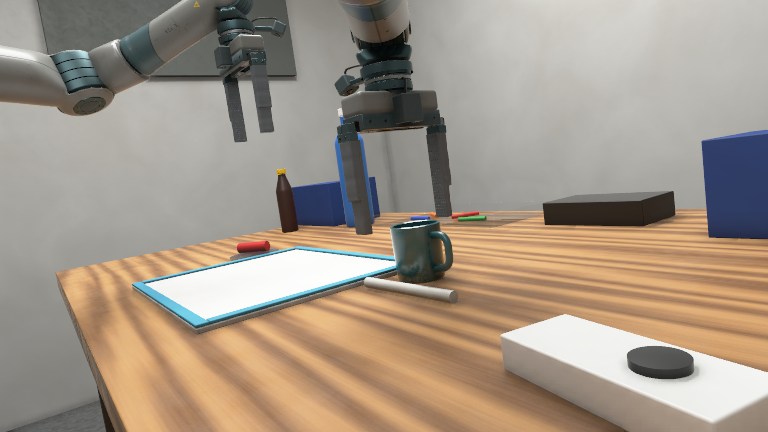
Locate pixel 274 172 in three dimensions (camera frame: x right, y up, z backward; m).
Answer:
(-0.628, 0.250, -2.832)

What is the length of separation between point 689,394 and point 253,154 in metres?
2.684

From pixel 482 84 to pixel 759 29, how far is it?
1189 millimetres

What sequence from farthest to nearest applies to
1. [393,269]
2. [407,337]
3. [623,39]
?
[623,39] → [393,269] → [407,337]

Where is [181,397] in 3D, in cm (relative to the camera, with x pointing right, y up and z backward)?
(-17.7, -15.9, -43.2)

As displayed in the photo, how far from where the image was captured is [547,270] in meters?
0.697

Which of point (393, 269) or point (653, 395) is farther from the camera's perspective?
point (393, 269)

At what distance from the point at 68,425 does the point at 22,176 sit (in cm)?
109.0

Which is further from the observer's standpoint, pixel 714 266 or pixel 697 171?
pixel 697 171

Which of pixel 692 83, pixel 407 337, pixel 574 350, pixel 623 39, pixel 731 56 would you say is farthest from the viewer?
pixel 623 39

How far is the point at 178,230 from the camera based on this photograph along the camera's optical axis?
8.291 feet

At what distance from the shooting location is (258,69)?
879 mm

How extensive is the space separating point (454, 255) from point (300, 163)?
2.157 meters

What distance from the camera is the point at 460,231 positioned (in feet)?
3.878

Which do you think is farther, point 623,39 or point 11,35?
point 11,35

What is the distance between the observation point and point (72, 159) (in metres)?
2.260

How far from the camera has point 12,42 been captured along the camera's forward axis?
7.000 feet

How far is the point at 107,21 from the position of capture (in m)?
2.313

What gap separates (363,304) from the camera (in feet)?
2.140

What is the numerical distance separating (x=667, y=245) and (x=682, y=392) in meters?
0.549

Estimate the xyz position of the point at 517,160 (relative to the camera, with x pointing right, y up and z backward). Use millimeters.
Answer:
(662, 275, -2447)

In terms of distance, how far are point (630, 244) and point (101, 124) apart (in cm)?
236.2

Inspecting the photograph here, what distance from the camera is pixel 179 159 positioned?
2.531m
